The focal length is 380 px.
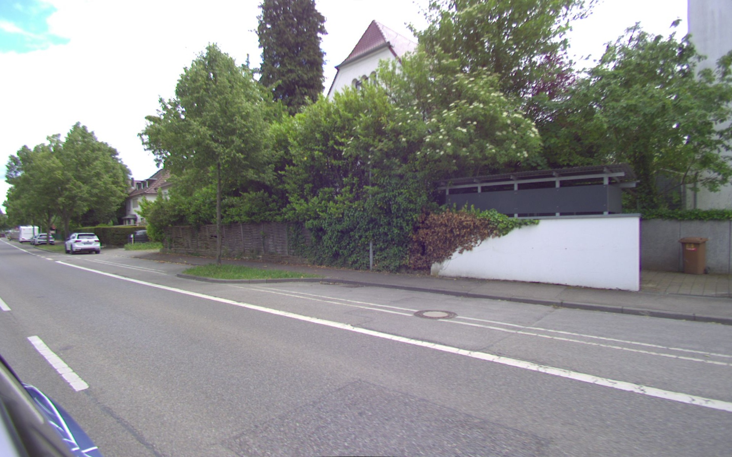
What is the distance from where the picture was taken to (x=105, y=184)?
33.8 metres

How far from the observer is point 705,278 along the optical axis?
881cm

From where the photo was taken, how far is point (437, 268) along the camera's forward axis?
36.8 ft

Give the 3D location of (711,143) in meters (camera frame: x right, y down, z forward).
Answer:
(8.57, -2.00, 9.30)

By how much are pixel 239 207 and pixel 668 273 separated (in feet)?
53.9

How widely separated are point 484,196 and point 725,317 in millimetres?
5537

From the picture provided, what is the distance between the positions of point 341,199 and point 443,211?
617 centimetres

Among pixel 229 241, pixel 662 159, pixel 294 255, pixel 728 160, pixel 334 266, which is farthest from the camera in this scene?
pixel 229 241

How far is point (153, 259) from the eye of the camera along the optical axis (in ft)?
73.3

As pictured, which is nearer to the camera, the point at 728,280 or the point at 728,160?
the point at 728,280

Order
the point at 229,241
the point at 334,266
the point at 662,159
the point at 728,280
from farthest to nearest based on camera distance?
the point at 229,241, the point at 334,266, the point at 662,159, the point at 728,280

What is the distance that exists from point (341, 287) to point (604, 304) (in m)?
6.21

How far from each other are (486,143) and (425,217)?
2615 millimetres

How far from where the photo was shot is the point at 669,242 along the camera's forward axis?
10.4m

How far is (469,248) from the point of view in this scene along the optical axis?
10584 mm

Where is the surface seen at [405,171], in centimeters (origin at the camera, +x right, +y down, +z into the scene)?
(129, -155, 1099)

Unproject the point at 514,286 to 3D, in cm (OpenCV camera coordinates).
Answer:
(372, 140, 919)

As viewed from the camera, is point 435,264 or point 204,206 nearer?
point 435,264

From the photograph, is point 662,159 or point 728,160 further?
point 662,159

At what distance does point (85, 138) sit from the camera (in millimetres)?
35125

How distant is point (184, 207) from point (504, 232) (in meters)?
17.4

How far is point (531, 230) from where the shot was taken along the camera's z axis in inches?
371

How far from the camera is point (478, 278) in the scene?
10360 mm
